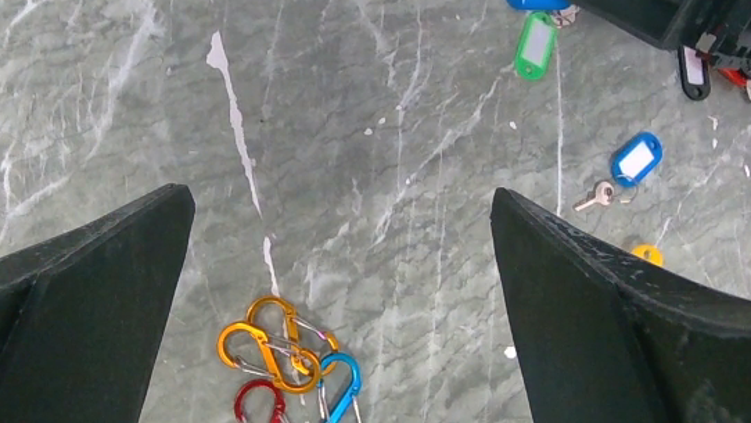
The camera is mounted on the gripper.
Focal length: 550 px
Query: If the green tag seen at <536, 40> slid into the blue carabiner, which way would the blue carabiner get knocked from the camera's view, right or left?
Result: Left
Query: To place a caption next to the red clip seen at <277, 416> outside the gap between the red clip and the gripper, should it sit to the left or right of the red clip?
Result: Left
Query: In Hebrew reading order, which of the green tag seen at <536, 40> or the red clip would be read first?
Result: The green tag
Query: If you convert top-origin pixel y to y-up coordinates using y' = height - y, which has the larger y', the red clip or the green tag seen at <536, 40>?
Result: The green tag
